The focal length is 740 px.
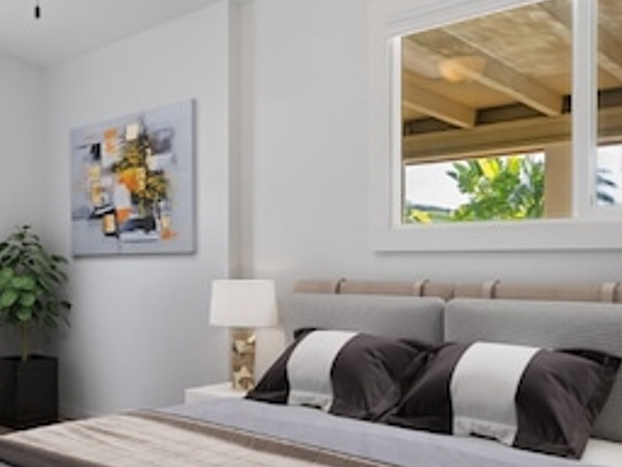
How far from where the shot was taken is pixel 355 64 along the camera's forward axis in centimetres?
398

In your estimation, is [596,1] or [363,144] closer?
[596,1]

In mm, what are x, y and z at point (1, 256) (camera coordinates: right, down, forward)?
(-2298, 169, 5262)

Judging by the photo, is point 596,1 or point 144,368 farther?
point 144,368

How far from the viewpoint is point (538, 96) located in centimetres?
352

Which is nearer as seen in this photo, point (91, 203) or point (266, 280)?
point (266, 280)

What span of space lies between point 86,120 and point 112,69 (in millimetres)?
449

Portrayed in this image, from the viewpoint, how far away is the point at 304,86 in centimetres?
419

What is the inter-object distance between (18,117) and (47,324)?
1620 millimetres

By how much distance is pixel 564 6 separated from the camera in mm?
3424

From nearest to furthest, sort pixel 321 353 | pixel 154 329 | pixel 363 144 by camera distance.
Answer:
pixel 321 353
pixel 363 144
pixel 154 329

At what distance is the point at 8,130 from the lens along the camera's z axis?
5.50 meters

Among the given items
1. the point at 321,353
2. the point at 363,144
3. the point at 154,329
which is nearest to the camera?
the point at 321,353

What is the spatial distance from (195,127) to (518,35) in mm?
1927

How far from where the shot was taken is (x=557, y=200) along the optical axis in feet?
11.1

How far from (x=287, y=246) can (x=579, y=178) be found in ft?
5.16

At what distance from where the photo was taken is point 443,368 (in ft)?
9.72

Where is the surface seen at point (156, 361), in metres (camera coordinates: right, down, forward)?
(-1.02, 0.84, 4.74)

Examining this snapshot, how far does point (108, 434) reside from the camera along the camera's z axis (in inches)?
102

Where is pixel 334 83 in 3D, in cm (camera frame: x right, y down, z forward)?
(10, -79, 406)

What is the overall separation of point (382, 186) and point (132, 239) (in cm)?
191

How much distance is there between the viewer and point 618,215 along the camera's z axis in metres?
3.20

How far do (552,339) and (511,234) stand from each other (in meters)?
0.59
